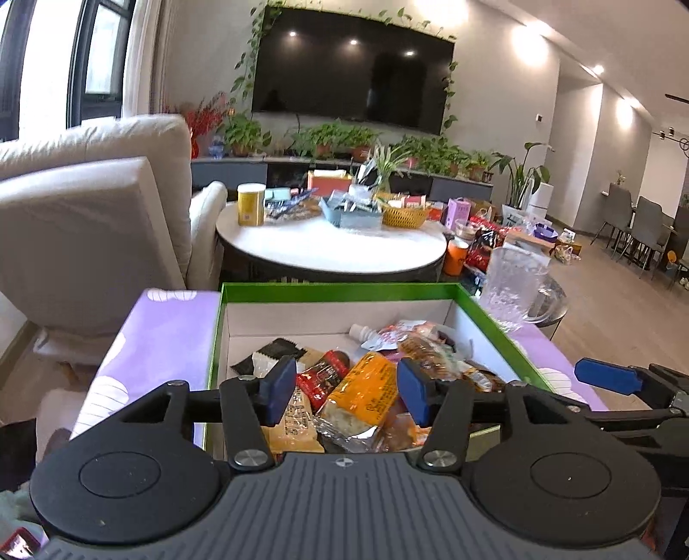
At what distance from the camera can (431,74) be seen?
87.27 inches

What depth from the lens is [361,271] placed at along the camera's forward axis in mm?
755

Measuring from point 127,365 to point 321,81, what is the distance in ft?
8.143

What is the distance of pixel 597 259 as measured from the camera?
281.2 cm

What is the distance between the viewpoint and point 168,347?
31.3cm

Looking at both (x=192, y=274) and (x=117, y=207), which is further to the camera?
(x=192, y=274)

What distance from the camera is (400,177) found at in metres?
2.514

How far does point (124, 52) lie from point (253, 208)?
6.206ft

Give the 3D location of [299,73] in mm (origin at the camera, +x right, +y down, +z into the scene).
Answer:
(-334, -1638, 2038)

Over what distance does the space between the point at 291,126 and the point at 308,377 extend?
8.014ft

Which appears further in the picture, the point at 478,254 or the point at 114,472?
the point at 478,254

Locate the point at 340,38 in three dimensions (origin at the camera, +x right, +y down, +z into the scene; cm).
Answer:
(-2.1, -192.9, 193.9)

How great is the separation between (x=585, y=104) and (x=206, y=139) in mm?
4460

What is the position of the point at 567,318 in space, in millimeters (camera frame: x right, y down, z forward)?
(1343, 174, 1597)

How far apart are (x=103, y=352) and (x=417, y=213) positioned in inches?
42.14

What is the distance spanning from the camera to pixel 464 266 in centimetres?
102.1

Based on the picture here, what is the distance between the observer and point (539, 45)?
219.3 centimetres

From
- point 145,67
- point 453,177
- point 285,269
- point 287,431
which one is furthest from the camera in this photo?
point 453,177

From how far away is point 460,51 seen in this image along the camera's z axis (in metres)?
2.153

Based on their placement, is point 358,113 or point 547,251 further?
point 358,113

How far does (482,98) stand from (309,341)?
120.98 inches

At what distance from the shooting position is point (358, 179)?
132.2 centimetres

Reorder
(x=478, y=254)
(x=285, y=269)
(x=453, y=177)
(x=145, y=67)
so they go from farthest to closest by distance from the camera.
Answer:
(x=453, y=177) → (x=145, y=67) → (x=478, y=254) → (x=285, y=269)
